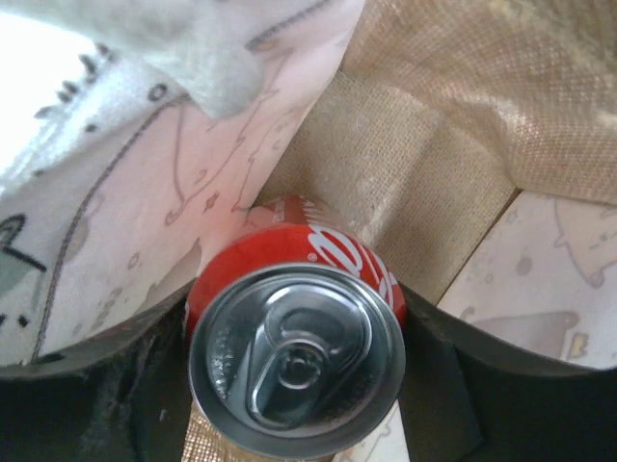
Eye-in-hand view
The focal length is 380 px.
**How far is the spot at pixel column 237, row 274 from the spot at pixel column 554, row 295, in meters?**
I'd say 0.123 m.

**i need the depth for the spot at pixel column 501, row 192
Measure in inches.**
Roughly 8.0 in.

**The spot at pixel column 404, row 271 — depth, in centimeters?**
21.1 cm or so.

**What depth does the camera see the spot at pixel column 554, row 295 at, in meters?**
Its depth is about 0.143 m.

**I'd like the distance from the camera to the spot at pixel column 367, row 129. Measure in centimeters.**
The depth is 19.1 cm.

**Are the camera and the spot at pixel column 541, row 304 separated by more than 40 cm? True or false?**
false

